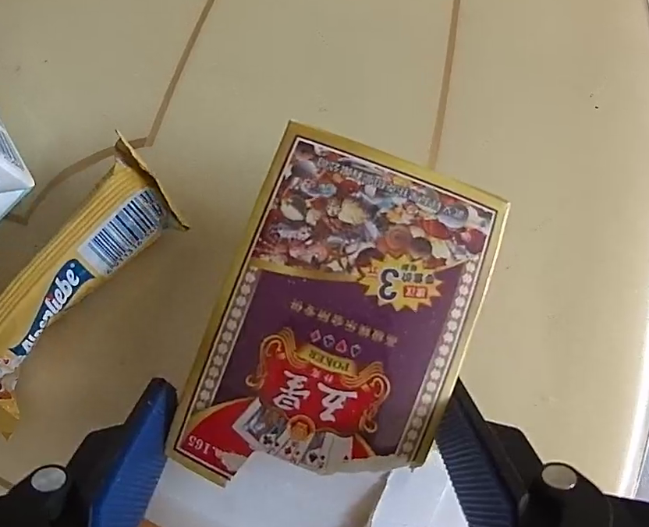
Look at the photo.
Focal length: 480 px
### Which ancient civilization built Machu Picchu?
The Inca

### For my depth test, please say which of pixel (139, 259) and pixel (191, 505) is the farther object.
Pixel (139, 259).

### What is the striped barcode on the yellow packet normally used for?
Scanning to identify the product

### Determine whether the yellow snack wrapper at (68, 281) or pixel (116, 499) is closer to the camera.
Pixel (116, 499).

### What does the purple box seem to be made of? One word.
Cardboard

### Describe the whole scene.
A gripper with black and blue fingers is at the bottom of the view, around a purple box with a gold border and a red emblem. A yellow packet with a barcode lies to the left, and part of a white and blue item shows at the left edge. They are on a beige surface with thin brown lines.

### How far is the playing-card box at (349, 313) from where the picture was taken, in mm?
104 mm.

